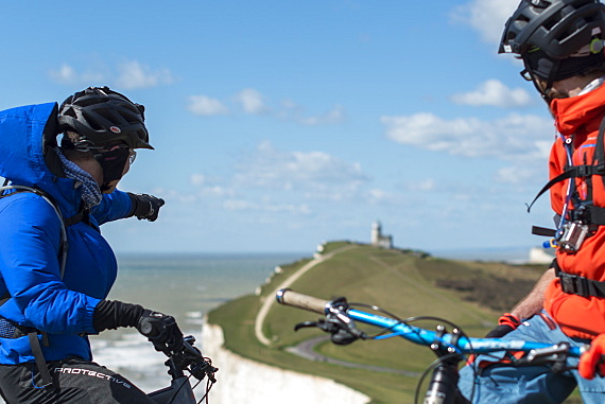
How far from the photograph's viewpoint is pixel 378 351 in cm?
5989

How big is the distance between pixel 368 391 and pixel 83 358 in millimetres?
33040

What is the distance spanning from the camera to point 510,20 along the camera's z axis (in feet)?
12.4

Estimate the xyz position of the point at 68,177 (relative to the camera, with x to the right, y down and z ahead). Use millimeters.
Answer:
(-1106, -114, 4280)

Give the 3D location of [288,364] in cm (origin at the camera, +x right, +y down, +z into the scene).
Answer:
(-76, 858, 4729)

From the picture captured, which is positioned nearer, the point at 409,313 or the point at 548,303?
the point at 548,303

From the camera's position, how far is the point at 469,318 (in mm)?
71289

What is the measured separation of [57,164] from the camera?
4.25 meters

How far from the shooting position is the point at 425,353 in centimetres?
5674

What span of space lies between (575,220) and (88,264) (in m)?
2.22

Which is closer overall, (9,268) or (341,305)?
(341,305)

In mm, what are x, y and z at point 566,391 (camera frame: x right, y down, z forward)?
(1098, 791, 3708)

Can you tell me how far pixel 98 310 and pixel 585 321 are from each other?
77.5 inches

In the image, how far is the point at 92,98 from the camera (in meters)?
4.42

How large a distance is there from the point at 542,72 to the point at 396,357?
54.7 meters

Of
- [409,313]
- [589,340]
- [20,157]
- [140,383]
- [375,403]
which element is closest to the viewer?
[589,340]

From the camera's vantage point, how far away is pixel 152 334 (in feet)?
12.0

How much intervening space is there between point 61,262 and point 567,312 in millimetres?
2225

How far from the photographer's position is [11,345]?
3.97 metres

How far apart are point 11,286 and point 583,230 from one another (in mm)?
2370

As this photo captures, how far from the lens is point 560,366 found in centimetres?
303

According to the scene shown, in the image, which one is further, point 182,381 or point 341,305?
point 182,381

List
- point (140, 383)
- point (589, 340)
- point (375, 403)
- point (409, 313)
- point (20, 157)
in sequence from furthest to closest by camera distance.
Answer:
point (409, 313) → point (140, 383) → point (375, 403) → point (20, 157) → point (589, 340)
